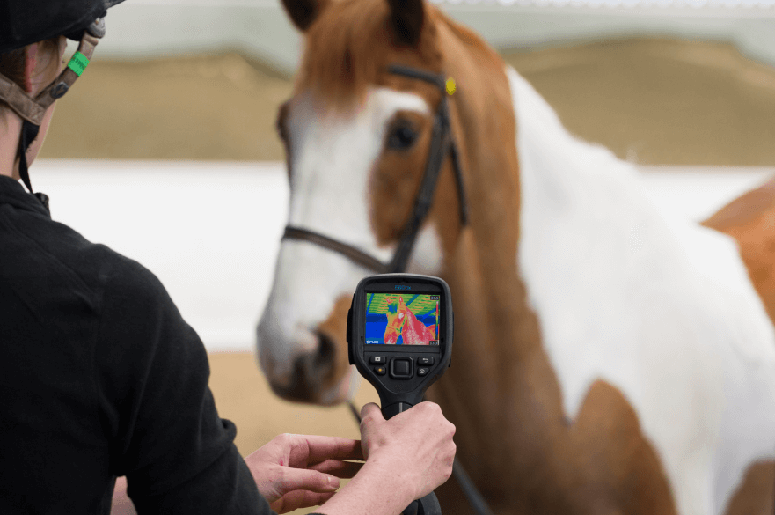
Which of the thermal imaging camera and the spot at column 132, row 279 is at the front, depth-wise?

That would be the spot at column 132, row 279.

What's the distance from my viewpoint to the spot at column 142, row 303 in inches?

About 31 in from the camera.

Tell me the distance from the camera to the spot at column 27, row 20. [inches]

31 in, roughly.

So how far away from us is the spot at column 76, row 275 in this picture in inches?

About 30 in from the camera.

